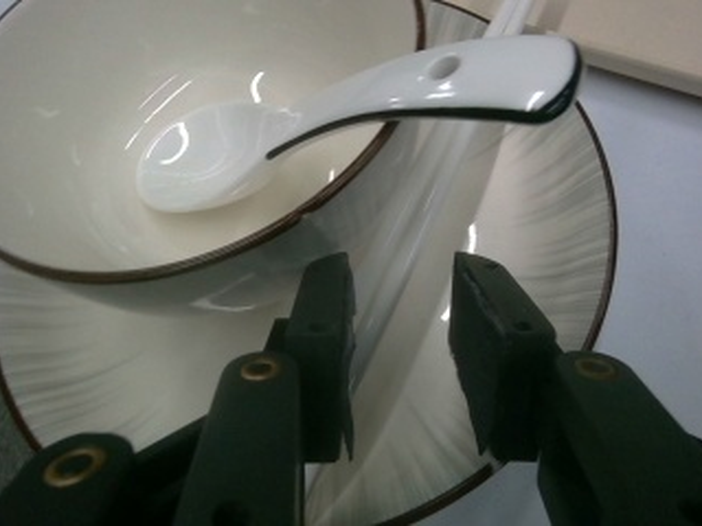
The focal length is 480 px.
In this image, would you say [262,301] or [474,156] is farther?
[474,156]

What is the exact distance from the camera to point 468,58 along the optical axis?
0.260 feet

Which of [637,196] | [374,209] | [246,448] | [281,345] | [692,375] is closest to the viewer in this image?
[246,448]

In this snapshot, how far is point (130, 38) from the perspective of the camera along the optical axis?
0.467 ft

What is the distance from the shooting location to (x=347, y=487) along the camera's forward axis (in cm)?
12.0

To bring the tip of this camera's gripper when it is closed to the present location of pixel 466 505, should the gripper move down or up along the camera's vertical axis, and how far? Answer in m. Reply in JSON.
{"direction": "down", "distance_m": 0.058}

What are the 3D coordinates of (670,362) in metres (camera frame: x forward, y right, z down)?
(0.135, 0.092, 0.029)

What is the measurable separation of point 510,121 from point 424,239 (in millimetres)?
83

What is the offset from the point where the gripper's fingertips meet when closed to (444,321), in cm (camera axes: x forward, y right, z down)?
(3.0, 1.7, 1.1)

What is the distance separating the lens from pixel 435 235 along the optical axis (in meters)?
0.15

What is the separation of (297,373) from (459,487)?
55 mm

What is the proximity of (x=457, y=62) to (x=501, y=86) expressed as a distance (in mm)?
11

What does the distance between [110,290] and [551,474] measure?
0.08 meters

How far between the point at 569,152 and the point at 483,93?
78 mm

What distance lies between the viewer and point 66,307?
0.15m

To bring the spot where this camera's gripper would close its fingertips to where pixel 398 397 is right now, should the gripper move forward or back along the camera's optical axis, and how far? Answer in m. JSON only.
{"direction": "forward", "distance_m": 0.021}

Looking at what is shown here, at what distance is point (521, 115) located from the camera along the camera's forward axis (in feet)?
0.23

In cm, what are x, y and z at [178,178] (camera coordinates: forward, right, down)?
(14.7, -5.3, -2.6)

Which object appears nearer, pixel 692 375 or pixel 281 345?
pixel 281 345

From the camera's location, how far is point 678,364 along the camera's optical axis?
5.31 inches

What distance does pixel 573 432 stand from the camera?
0.06 metres

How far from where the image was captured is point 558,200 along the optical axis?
0.457ft

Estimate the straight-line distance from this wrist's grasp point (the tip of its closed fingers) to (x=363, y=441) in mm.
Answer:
46

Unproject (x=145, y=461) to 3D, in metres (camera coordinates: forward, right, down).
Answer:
(0.063, -0.027, 0.026)

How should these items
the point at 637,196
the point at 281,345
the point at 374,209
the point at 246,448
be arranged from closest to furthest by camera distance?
the point at 246,448, the point at 281,345, the point at 374,209, the point at 637,196

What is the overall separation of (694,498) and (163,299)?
8.8 centimetres

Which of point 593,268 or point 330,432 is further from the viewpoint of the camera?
point 593,268
